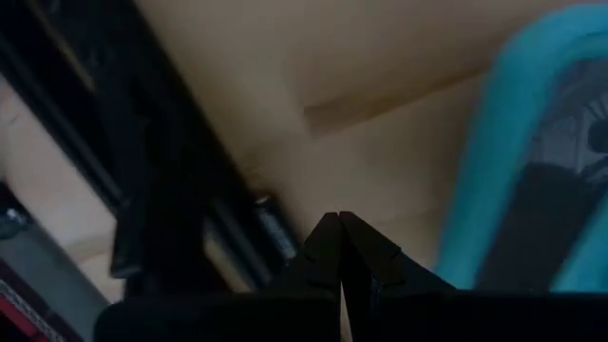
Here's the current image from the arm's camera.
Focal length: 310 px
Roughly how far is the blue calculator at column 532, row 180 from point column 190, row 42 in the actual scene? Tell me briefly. approx 13.9 cm
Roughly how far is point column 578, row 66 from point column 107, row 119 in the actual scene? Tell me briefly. approx 16.0 cm
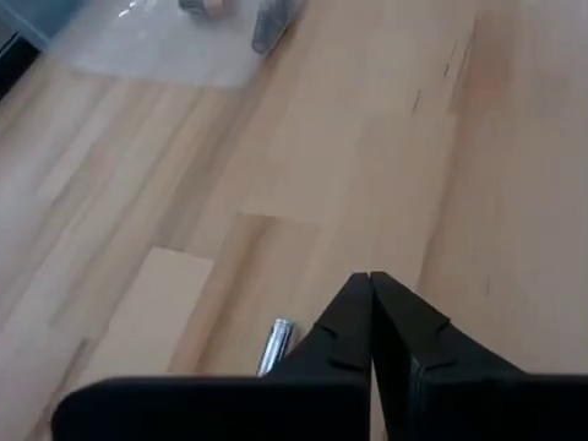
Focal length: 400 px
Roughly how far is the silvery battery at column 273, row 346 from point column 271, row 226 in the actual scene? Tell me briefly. approx 5.9 cm
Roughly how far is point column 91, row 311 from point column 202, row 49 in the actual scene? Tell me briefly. approx 20.1 cm
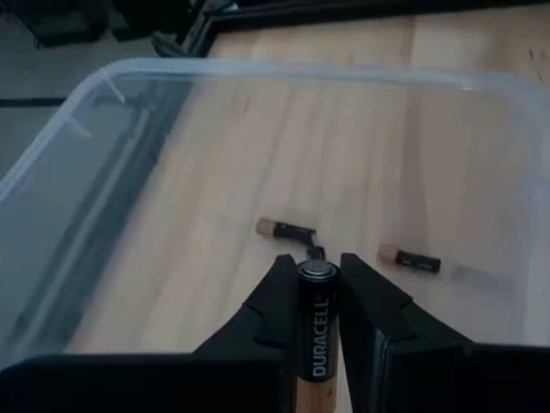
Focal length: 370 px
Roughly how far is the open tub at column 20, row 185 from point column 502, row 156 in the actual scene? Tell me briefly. approx 33.7 cm
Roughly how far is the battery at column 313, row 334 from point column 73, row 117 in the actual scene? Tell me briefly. approx 20.6 cm
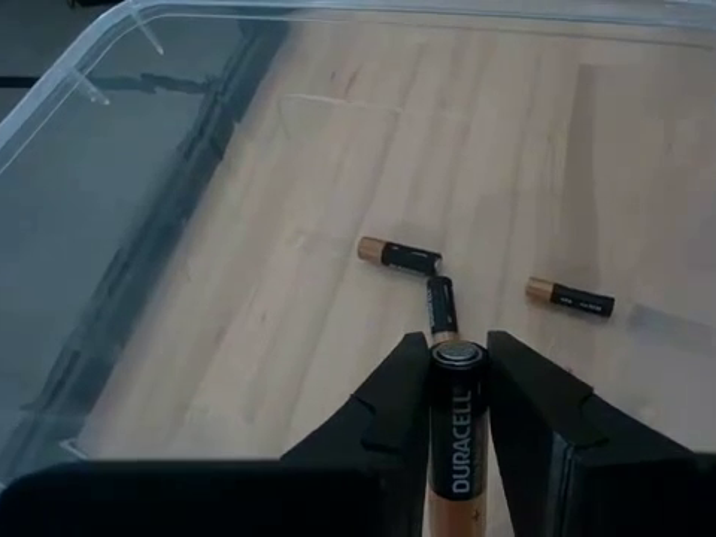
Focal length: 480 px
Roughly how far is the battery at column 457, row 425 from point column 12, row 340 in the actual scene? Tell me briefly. approx 20.8 cm
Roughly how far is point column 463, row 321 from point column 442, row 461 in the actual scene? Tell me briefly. approx 16.5 cm
